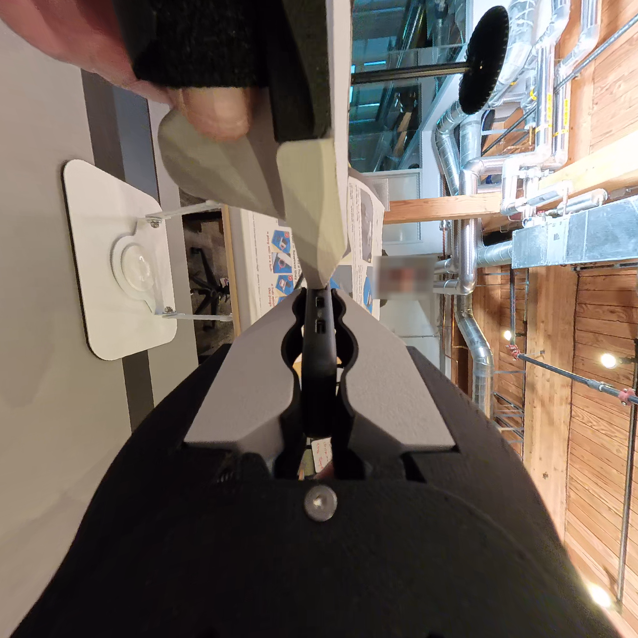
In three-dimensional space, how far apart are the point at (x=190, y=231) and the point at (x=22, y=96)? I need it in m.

Approximately 2.03 meters

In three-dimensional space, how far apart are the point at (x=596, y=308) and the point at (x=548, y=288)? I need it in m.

Approximately 0.39 meters

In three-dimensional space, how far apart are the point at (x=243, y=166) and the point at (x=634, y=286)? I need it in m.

Approximately 3.23 meters

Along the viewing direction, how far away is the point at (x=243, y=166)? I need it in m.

Approximately 0.08 meters

